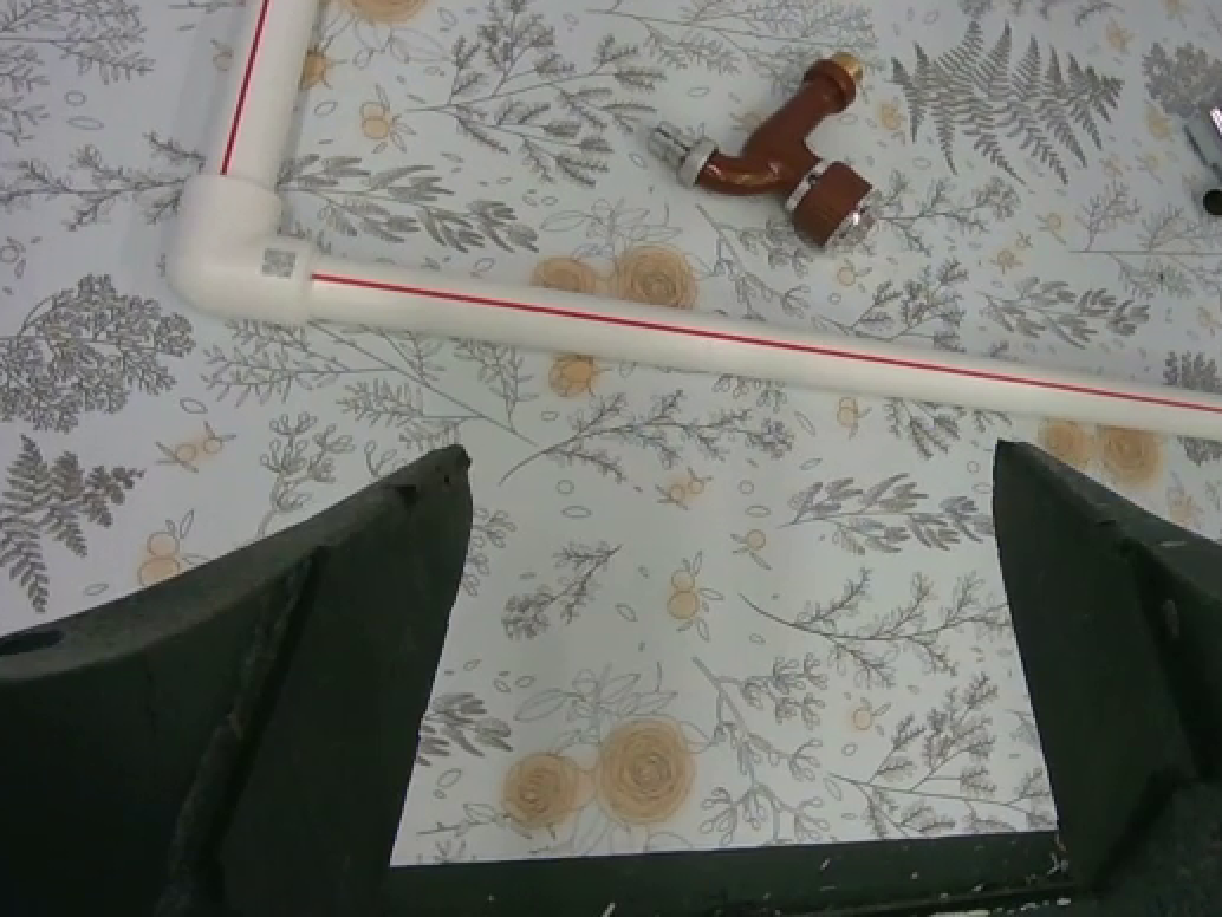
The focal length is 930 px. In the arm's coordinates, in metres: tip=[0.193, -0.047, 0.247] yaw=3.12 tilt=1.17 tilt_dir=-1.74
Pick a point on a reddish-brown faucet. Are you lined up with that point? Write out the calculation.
Reddish-brown faucet: at (774, 161)
Where the gripper would land, going straight down: (539, 563)
Gap right in the image ≈ 0.092 m
Gap up in the image ≈ 0.179 m
Image right, in the arm's axes = (cos(yaw), sin(yaw)) = (cos(3.12), sin(3.12)) = (-1.000, 0.022)
Image up, in the arm's axes = (-sin(yaw), cos(yaw)) = (-0.022, -1.000)
Move = gap right · image right + gap up · image up = 0.092 · (-1.000, 0.022) + 0.179 · (-0.022, -1.000) = (-0.096, -0.177) m
Target = tip + move = (0.193, -0.047) + (-0.096, -0.177) = (0.097, -0.224) m
Distance to move = √((-0.096)² + (-0.177)²) = 0.201 m
Lined up (within 0.02 m)? 0.201 ≥ 0.02, so no
